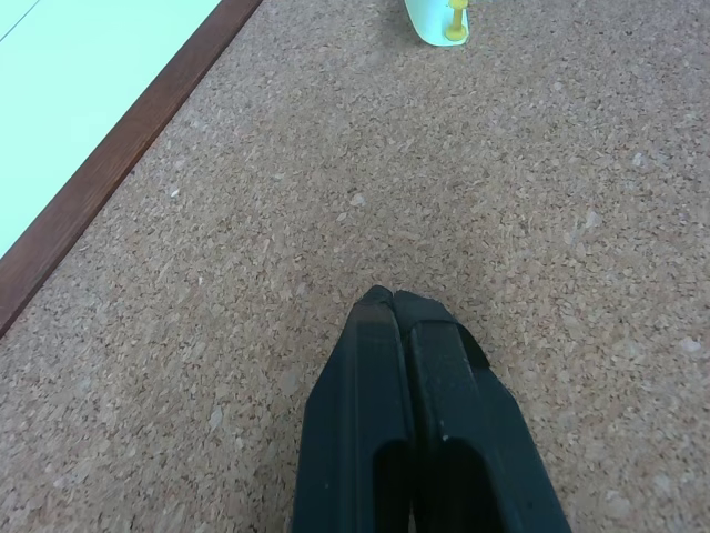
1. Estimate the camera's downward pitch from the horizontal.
58 degrees
